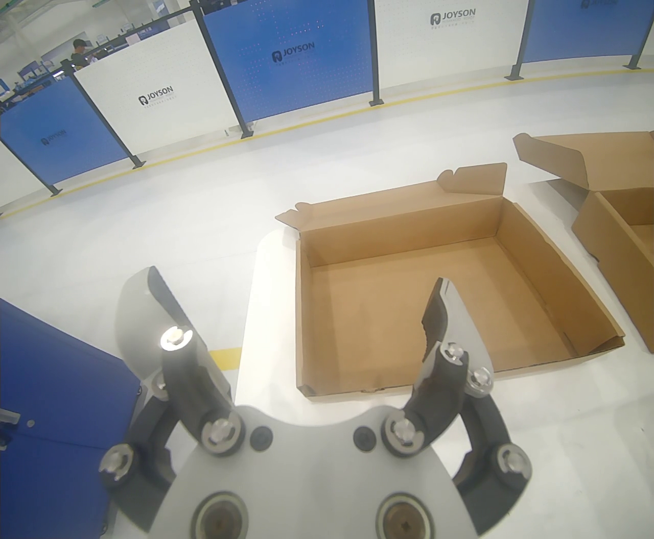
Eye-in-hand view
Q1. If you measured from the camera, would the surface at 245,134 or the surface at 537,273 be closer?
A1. surface at 537,273

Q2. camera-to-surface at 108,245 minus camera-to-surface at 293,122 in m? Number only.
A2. -0.78

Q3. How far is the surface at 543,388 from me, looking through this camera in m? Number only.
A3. 0.25

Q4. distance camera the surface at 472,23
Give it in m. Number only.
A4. 2.06

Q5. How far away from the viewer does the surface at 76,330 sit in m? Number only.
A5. 1.50

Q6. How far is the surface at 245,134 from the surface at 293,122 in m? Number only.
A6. 0.57

